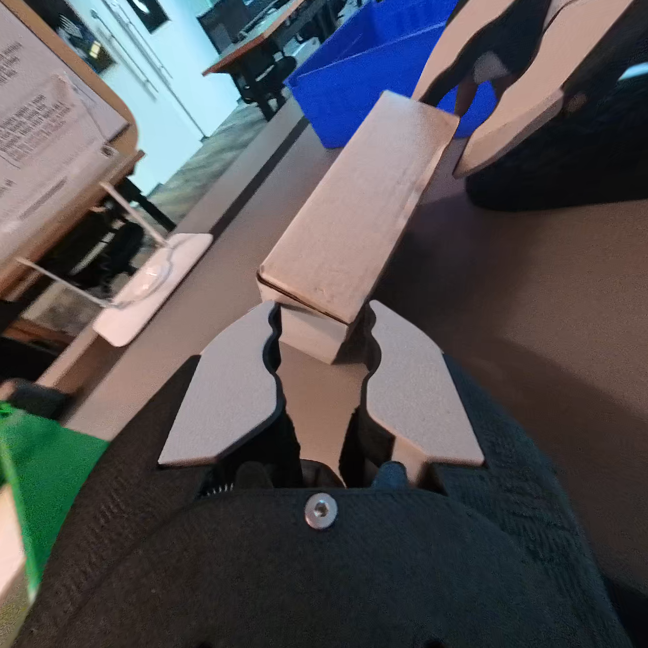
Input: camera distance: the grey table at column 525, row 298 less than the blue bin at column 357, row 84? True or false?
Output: true
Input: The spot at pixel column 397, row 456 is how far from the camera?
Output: 2.6 in
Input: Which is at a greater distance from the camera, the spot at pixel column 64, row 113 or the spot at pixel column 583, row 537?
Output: the spot at pixel column 64, row 113
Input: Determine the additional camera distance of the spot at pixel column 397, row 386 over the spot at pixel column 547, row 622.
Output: 1.7 in
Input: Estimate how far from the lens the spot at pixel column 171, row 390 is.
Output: 3.1 in
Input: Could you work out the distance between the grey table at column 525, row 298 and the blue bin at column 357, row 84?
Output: 12.1 in
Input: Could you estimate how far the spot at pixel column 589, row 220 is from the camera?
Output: 7.5 in
